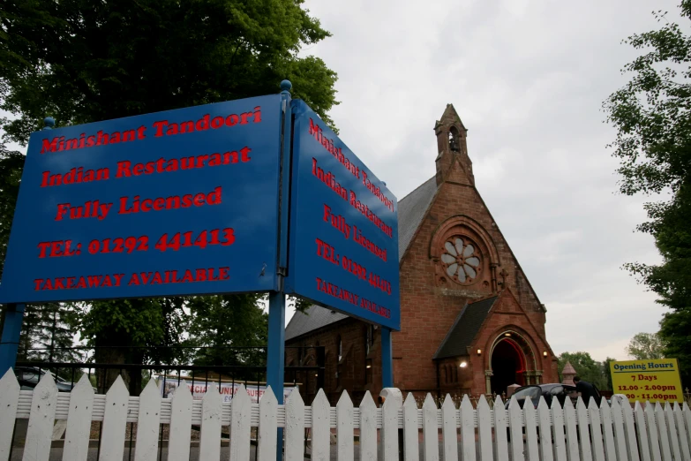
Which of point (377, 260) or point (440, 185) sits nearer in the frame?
point (377, 260)

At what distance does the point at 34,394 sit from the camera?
3141mm

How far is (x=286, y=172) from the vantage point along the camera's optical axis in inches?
181

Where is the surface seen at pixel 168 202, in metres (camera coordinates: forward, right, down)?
(4.70, -1.70, -0.27)

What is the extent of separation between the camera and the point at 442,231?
26.9 m

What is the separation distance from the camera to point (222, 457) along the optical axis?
269 inches

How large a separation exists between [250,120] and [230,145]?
1.01ft

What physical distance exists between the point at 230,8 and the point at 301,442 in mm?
13312

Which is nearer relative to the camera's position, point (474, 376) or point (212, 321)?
point (474, 376)

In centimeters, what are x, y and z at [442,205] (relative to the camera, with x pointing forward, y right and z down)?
(2738, 541, -140)

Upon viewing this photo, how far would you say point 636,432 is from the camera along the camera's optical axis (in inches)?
242

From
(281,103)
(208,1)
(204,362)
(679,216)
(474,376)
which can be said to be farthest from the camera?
(204,362)

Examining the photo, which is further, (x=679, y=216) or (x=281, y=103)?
(x=679, y=216)

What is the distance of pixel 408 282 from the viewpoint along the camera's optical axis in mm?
24922

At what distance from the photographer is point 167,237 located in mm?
4578

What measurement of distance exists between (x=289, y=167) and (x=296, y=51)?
14.4 m

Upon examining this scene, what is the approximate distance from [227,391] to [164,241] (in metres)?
8.50

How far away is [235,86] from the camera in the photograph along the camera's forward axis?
16.6 meters

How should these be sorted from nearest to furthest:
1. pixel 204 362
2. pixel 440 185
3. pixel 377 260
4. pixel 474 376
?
1. pixel 377 260
2. pixel 474 376
3. pixel 440 185
4. pixel 204 362

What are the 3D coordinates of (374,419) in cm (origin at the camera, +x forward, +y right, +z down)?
(395, 23, 152)

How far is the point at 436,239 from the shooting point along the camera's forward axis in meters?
26.4

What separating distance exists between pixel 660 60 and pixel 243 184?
19269mm

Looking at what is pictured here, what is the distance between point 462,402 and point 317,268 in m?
1.85
